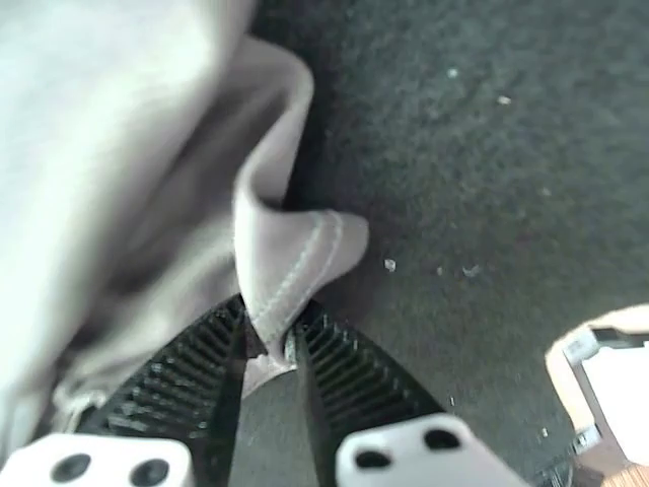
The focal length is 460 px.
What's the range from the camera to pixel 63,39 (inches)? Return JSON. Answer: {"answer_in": 3.6}
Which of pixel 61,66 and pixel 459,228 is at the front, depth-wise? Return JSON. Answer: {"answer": "pixel 61,66"}
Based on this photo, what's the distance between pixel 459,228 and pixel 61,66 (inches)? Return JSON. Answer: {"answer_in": 3.9}
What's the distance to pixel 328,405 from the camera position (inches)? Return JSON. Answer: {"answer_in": 3.6}
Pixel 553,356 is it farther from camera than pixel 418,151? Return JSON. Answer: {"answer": true}
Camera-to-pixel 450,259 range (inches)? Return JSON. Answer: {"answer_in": 5.0}
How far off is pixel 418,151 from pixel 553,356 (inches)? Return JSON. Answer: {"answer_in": 3.3}
